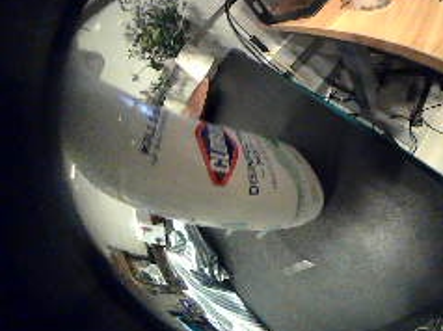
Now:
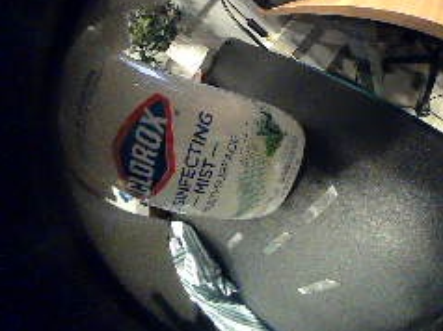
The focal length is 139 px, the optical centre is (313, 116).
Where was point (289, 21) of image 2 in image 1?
[289, 35]
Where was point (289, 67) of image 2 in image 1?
[283, 85]
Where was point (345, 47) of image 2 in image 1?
[342, 59]
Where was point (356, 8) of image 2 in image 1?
[344, 33]
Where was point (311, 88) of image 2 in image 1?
[299, 106]
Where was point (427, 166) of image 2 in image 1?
[382, 173]
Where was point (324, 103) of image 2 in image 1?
[308, 119]
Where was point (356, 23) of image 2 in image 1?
[348, 41]
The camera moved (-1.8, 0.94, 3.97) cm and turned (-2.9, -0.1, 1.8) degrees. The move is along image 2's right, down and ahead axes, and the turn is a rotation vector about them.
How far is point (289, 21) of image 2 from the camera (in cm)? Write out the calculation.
Match in image 1: (289, 35)
Lens distortion: too large to triangulate
Depth by eye ≈ 61.9 cm
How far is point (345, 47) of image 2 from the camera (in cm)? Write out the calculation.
Match in image 1: (342, 59)
Lens distortion: too large to triangulate
Depth by eye ≈ 101.0 cm
